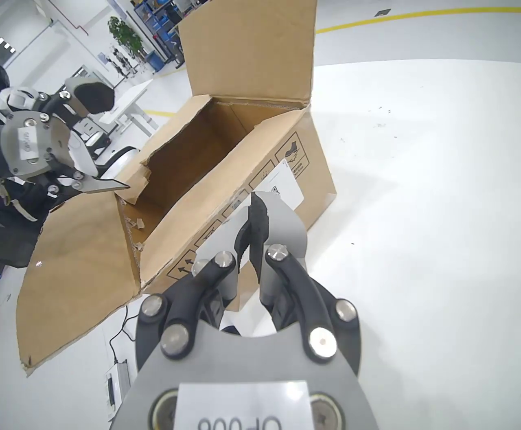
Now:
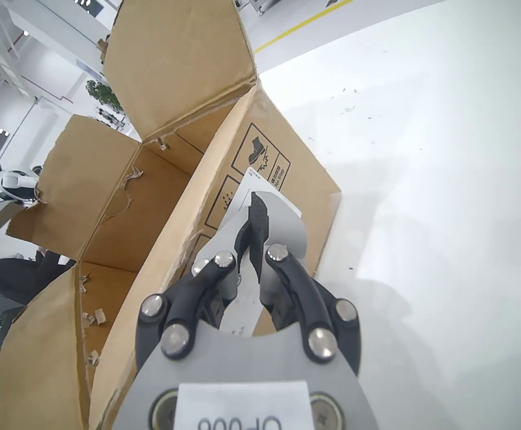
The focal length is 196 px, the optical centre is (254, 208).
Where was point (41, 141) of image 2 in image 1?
[47, 66]
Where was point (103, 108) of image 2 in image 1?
[118, 49]
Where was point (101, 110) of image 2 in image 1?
[116, 50]
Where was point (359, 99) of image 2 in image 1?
[386, 121]
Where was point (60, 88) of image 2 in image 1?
[79, 17]
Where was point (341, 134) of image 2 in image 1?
[364, 144]
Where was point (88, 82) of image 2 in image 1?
[112, 18]
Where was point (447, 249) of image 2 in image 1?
[419, 243]
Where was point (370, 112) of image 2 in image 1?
[392, 134]
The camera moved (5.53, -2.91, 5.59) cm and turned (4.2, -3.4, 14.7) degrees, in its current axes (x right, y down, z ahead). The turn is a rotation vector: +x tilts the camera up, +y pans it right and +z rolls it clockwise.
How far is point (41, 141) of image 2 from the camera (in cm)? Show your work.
Match in image 1: (47, 66)
Lens distortion: too large to triangulate
Depth ~ 513.5 cm
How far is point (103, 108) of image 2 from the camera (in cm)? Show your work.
Match in image 1: (118, 49)
Lens distortion: too large to triangulate
Depth ~ 526.6 cm
